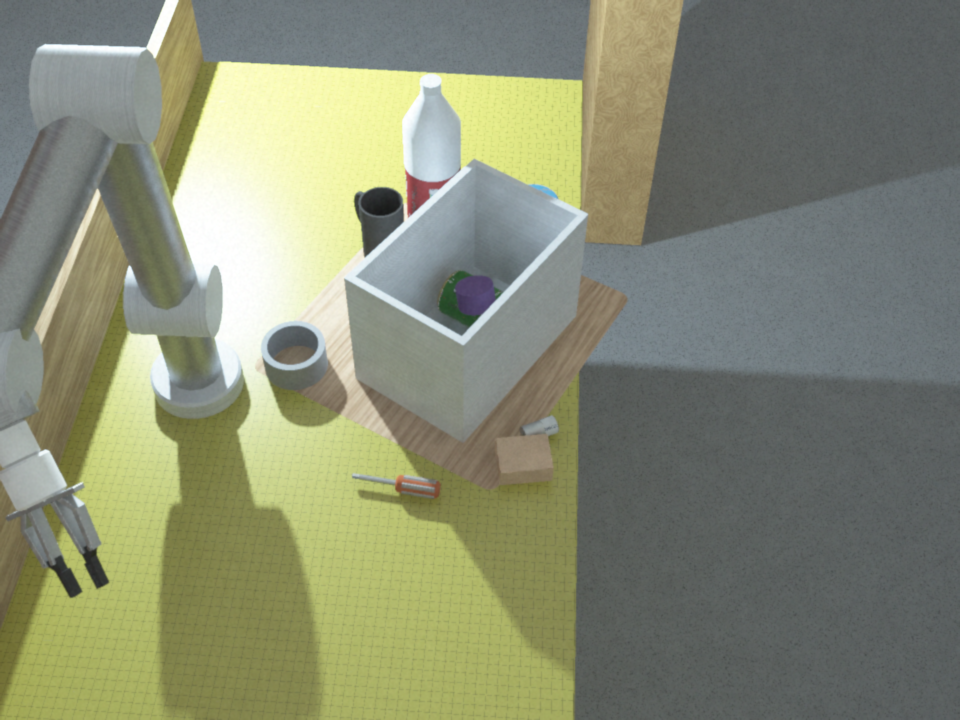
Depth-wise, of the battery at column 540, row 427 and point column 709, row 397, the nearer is the battery at column 540, row 427.
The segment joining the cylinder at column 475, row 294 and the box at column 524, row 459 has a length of 0.25 m.
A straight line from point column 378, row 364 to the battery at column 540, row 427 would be 0.25 m long.
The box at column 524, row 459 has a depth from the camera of 1.59 m.
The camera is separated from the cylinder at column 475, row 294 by 1.66 m.
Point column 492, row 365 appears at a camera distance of 1.60 m.
